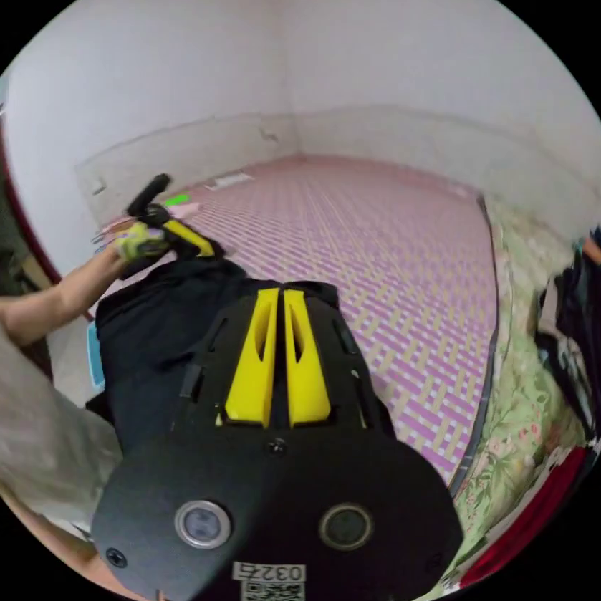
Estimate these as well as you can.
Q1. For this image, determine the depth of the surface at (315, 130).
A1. 152.9 cm.

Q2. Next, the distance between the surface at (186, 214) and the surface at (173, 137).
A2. Approximately 82.5 cm.

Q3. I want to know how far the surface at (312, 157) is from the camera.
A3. Maybe 176.8 cm.

